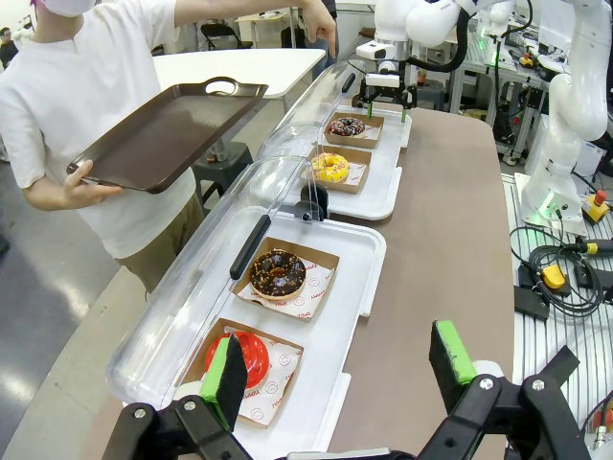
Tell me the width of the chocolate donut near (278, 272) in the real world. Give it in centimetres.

about 8.9 centimetres

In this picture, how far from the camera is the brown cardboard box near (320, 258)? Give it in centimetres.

about 59.4 centimetres

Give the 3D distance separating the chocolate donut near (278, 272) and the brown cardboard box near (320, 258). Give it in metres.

about 0.079 metres

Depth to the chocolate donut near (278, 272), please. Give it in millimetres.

about 564 millimetres

